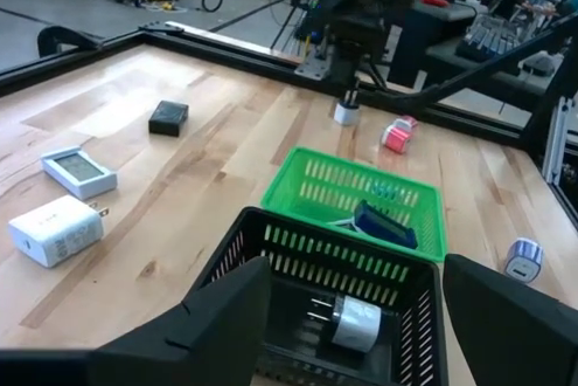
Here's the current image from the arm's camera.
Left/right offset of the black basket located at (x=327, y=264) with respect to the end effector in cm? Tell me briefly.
Probably 0.8 cm to the left.
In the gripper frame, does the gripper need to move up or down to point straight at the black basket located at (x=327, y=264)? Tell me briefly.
You'd move down.
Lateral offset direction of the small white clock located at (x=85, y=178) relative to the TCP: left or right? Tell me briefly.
The answer is left.
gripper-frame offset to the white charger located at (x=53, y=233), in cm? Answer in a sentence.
You'd move 19.8 cm to the left, 5.2 cm down and 13.9 cm forward.
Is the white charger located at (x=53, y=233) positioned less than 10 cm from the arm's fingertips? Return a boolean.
false
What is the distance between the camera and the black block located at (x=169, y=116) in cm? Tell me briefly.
45.0 cm from the camera.
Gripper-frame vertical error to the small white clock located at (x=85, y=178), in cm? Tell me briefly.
It's 3.7 cm down in the gripper's frame.
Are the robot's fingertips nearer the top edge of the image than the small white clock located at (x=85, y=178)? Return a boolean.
False.
